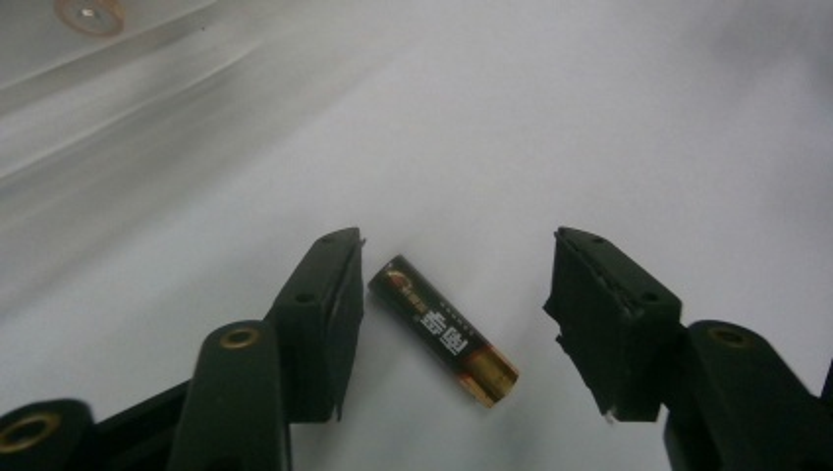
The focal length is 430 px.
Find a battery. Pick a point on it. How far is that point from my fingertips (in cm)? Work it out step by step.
Where the fingertips would meet: at (452, 264), depth ≈ 11.4 cm
Battery: at (484, 371), depth ≈ 12.1 cm
Ahead = object depth - fingertip depth = 12.1 - 11.4 = 0.7 cm
Right of the fingertips ≈ 1.0 cm
Down from the fingertips ≈ 3.1 cm
Distance = sqrt(ahead^2 + right^2 + down^2) = sqrt(0.7^2 + 1.0^2 + 3.1^2) = 3.3 cm
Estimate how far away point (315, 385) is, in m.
0.072
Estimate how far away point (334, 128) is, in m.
0.153
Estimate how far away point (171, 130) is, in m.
0.138
